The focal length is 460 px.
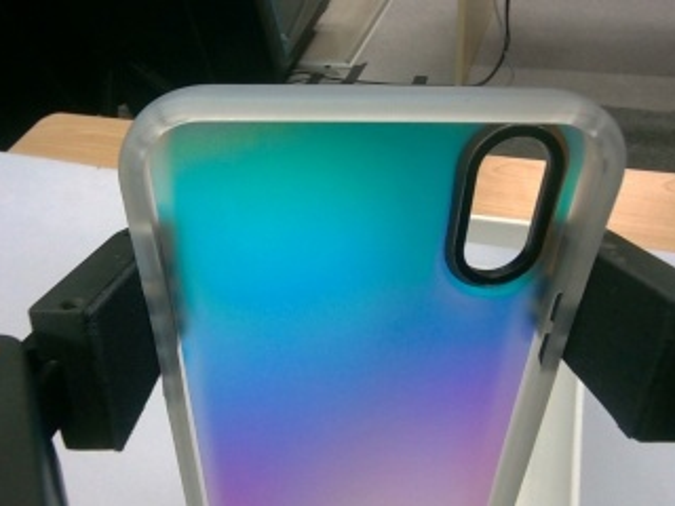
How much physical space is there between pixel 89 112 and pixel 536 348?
1.696 metres

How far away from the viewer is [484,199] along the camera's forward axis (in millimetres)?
408

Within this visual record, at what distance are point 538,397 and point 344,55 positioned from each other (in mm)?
1853

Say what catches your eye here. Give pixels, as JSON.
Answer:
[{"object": "case", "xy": [357, 317]}]

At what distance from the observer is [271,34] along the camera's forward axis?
142.2 cm

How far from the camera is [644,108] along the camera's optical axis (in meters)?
1.403

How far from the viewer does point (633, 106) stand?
1415 millimetres

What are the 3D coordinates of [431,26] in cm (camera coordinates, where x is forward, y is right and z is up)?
(177.0, 36.0, 87.5)

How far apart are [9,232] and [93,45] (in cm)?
116.5

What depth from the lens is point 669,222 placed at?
14.32 inches

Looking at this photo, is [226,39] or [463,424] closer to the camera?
[463,424]

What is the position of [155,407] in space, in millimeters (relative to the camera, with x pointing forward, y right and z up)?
(318, -129, -109)

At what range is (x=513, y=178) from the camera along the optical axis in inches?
16.43

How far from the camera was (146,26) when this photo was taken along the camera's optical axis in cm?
132.3

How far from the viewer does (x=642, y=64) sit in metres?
1.532

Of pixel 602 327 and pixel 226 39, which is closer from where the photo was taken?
pixel 602 327

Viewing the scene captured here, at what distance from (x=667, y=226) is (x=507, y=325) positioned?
365 millimetres

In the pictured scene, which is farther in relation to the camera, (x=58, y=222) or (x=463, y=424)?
(x=58, y=222)
